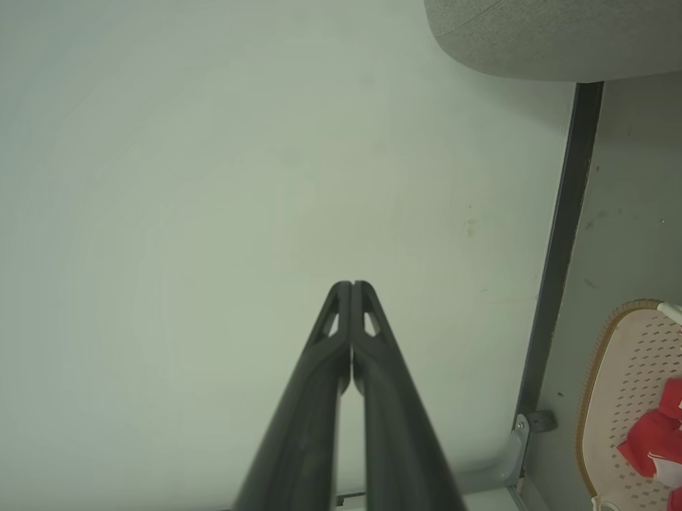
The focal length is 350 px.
Prompt: Estimate how far the point at [464, 49] lies from the point at [170, 184] in the physical scene.
Response: ~434 millimetres

Prompt: Please tell me the depth of the point at [382, 91] as seen from the camera.
Response: ~516 millimetres

Prompt: Give me the depth of the point at [464, 49].
Response: ~397 millimetres

Prompt: whats closer to the camera the point at [307, 143] or the point at [575, 289]
Response: the point at [307, 143]

Prompt: does the point at [177, 393] exceed 1000 millimetres in distance from the camera
(Y/N)
Response: N

Prompt: I'd like the distance from the camera to the point at [170, 184].
Response: ~541 millimetres

Prompt: depth from camera for the point at [32, 238]
Response: ~547 millimetres

